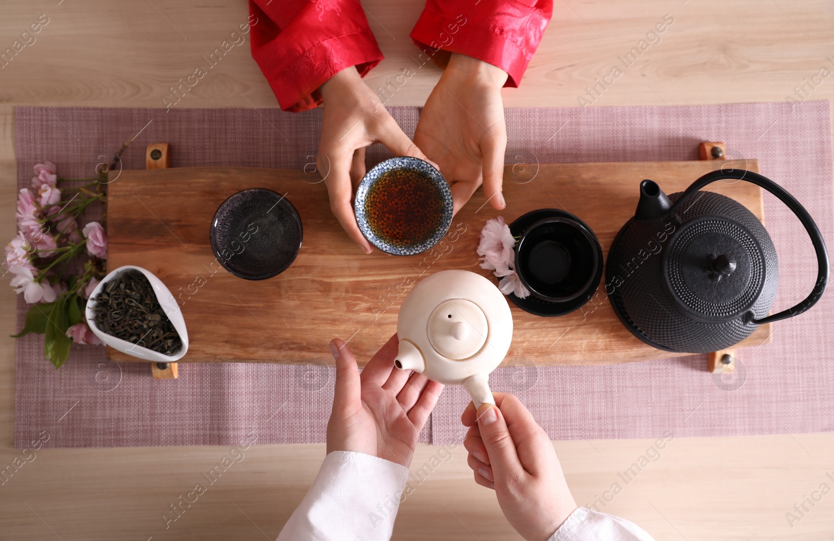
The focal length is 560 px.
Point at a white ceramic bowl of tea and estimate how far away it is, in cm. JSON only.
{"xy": [163, 304], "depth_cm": 53.4}
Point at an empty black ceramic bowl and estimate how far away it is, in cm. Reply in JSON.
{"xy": [256, 234], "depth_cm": 55.8}
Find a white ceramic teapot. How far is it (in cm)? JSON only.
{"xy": [454, 330], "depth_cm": 43.4}
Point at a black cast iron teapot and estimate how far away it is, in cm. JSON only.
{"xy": [700, 266], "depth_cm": 46.9}
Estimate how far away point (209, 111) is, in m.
0.652
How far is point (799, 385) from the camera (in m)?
0.660
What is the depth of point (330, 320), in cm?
56.1
